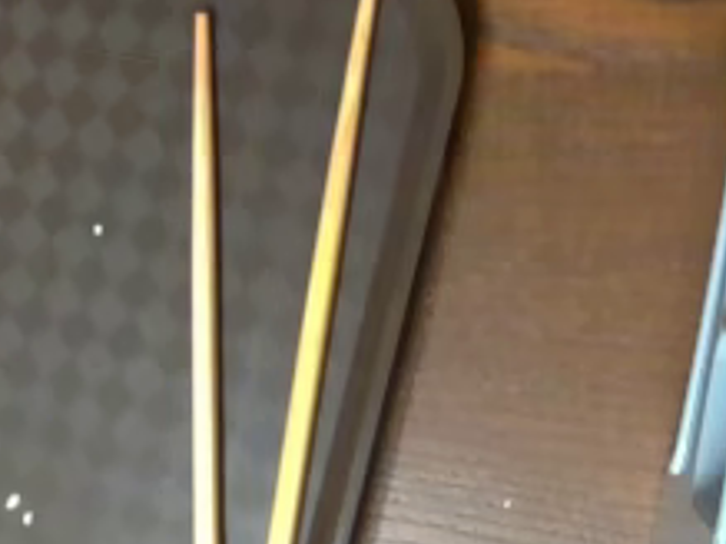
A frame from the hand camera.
How far away from the viewer does point column 18, row 316 sit? Answer: Somewhere near 35.0 cm.
Camera-to-point column 605, row 164 range? Answer: 31.2 cm.
Say the depth of point column 51, row 223. Answer: It's roughly 34.8 cm from the lens.
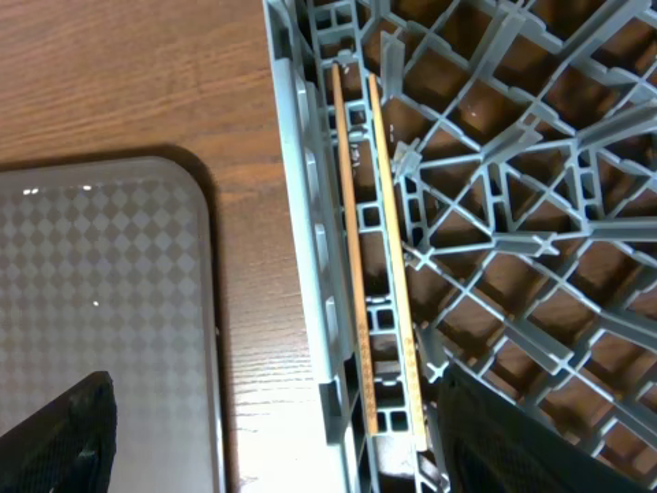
How far away from the viewer does point column 208, row 125 sit? Answer: Somewhere near 32.3 cm.
Camera-to-point column 409, row 212 range? Answer: 29.1 cm.
Say the depth of point column 258, row 118. Answer: It's roughly 31.8 cm from the lens.
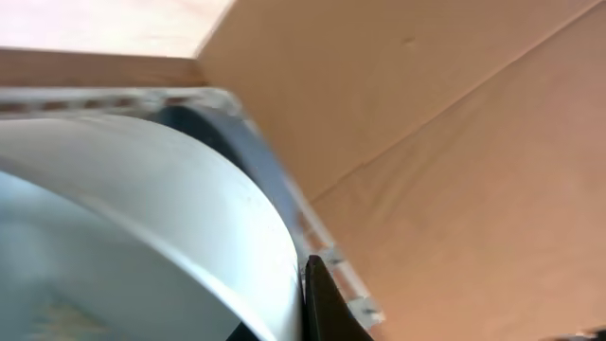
How far away from the viewer does point column 402, row 72 sit? Answer: Somewhere near 49.0 cm.
Camera-to-point column 167, row 79 range? Answer: 60.2 cm.
Say the depth of point column 472, row 87. Answer: It's roughly 45.0 cm from the lens.
